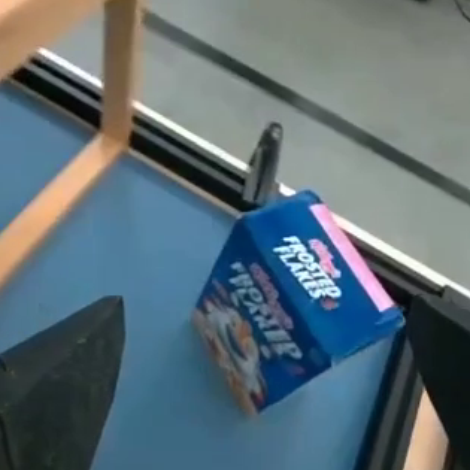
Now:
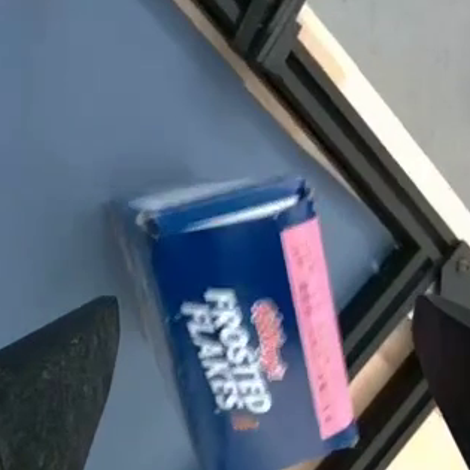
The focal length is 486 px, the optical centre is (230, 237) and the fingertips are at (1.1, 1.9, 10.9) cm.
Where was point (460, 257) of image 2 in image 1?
[448, 297]
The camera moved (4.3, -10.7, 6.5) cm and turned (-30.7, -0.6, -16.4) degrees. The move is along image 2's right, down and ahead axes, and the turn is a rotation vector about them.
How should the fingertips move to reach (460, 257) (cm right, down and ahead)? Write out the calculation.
Match in image 1: (448, 297)
Lens distortion: small
With the camera's turn undone = (448, 297) rotated by (30.7, 0.6, 16.4) degrees = (476, 95)
Parallax in y = 95 − 257 = -162 px
Pixels from centre = 95 − 237 = -142 px
Depth = (focal length × move down − pixels from centre × move ahead) ÷ parallax = (486 × (-10.7) − (-142) × 6.5) ÷ (-162) = (-5200.2 − (-923)) ÷ (-162) = -4277.2 ÷ (-162) = 26.4 cm
Right of the camera = (x − centre x) × depth ÷ focal length = (460 − 230) × 26.4 ÷ 486 = 12.5 cm
Down from the camera = (y − centre y) × depth ÷ focal length = (257 − 237) × 26.4 ÷ 486 = 1.1 cm
From the fingertips = (right, down, depth) − fingertips = (12.5, 1.1, 26.4) − (1.1, 1.9, 10.9) = (11.4, -0.8, 15.5) cm
Is that point where the fingertips would close? no
